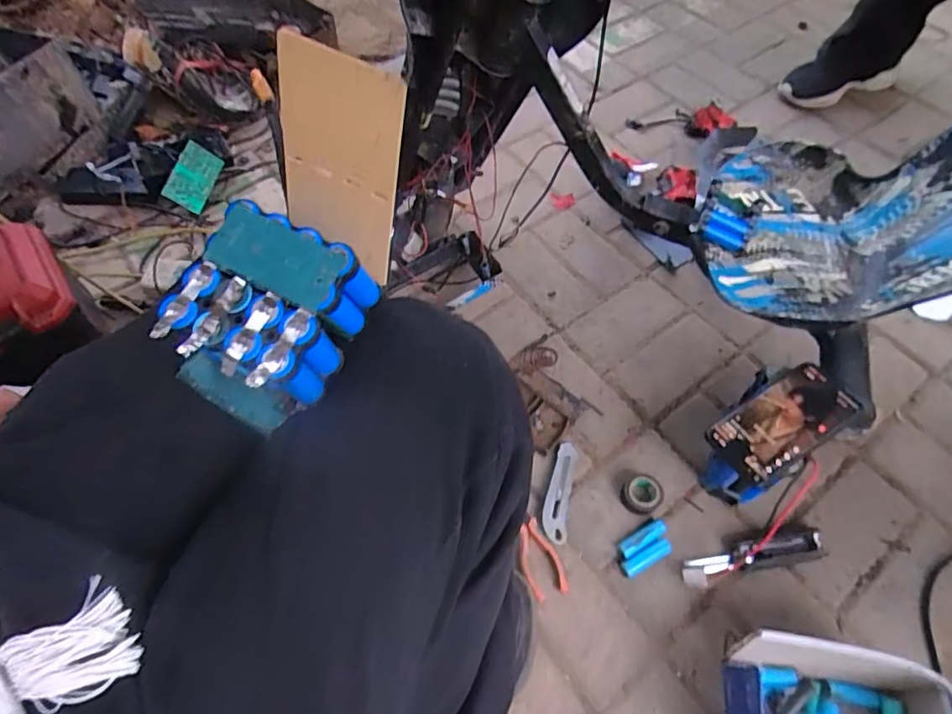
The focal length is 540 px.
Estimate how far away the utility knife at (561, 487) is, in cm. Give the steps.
Edge pixels: (566, 441), (552, 542)
Physical size across the line of sight ≈ 13.5 cm
Size in the image = √((566 − 552)² + (542 − 441)²) = 102 px
Depth = focal length × physical size / size in the image = 540 × 13.5 / 102 = 71.5 cm
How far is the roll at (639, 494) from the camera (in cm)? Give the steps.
Edge pixels: (620, 494), (664, 494)
Physical size across the line of sight ≈ 5.7 cm
Size in the image = 664 − 620 = 44 px
Depth = focal length × physical size / size in the image = 540 × 5.7 / 44 = 70.0 cm
